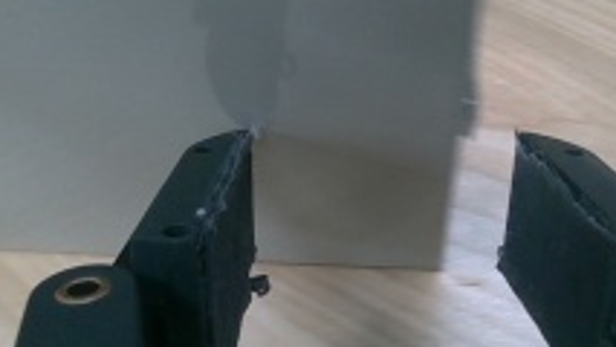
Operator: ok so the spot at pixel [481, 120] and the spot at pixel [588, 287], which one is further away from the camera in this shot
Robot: The spot at pixel [481, 120].
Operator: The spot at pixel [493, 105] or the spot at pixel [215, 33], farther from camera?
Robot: The spot at pixel [493, 105].
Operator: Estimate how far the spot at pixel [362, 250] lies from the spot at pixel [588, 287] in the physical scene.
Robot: 6.9 centimeters.
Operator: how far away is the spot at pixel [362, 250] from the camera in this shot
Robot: 14.1 centimeters.
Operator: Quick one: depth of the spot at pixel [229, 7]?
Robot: 8.5 centimeters.
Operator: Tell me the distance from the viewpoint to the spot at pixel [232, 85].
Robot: 9.6 centimeters.
